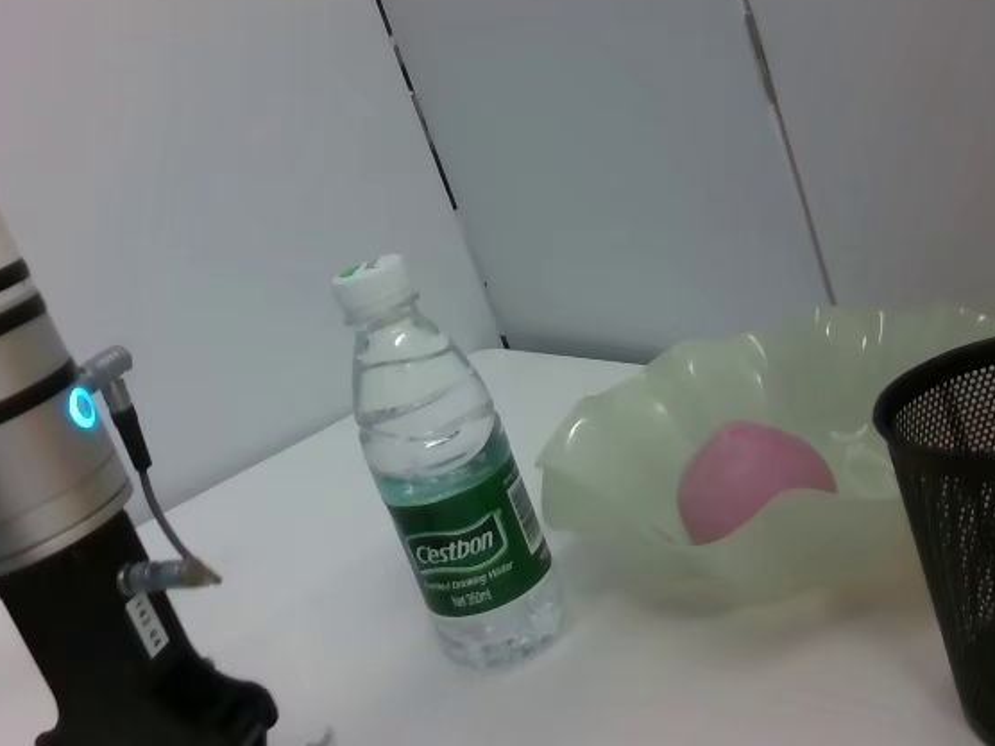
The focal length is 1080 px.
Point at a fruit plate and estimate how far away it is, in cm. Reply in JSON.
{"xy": [868, 353], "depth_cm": 54.1}
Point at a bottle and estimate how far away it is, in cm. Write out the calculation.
Location: (448, 498)
Edges: (362, 263), (520, 657)
Apparent size = √((520 − 362)² + (657 − 263)²) = 424 px
Real size ≈ 18.0 cm
Distance = focal length × real size ÷ apparent size = 1080 × 18.0 ÷ 424 = 45.8 cm
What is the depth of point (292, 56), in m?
0.86
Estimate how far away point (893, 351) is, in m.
0.53
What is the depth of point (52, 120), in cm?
78.8
